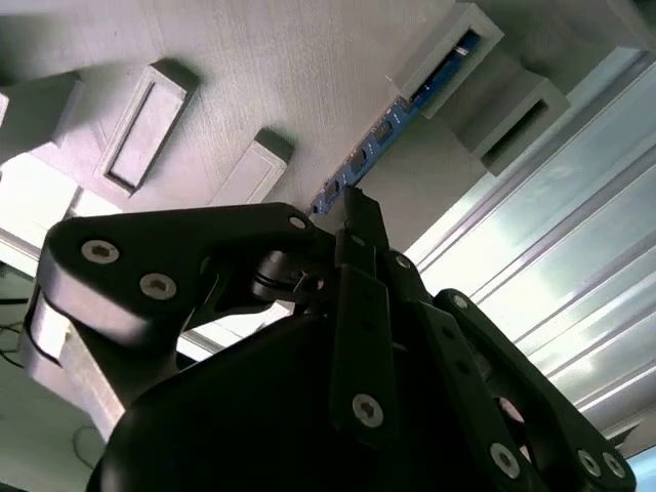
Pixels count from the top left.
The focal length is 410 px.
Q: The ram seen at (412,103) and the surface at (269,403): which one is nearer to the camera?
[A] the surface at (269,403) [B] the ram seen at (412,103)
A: [A]
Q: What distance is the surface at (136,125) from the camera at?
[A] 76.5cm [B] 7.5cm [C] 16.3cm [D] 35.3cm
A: [C]
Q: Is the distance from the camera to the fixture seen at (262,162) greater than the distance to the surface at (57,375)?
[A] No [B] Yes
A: [B]
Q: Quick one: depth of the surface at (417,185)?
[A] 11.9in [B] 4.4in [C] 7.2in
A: [C]
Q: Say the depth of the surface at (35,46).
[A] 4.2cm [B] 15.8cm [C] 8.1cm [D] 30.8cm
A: [B]
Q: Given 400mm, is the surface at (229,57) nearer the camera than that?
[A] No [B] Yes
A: [B]
